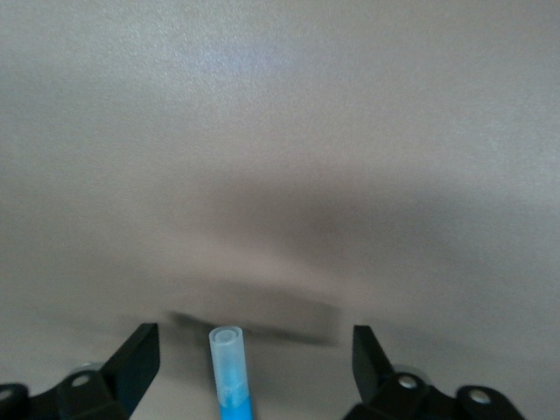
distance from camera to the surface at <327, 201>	14.7 cm
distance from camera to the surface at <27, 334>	16.8 cm
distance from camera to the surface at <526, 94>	13.4 cm
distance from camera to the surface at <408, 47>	13.2 cm
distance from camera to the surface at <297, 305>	15.9 cm
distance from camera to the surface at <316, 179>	14.5 cm
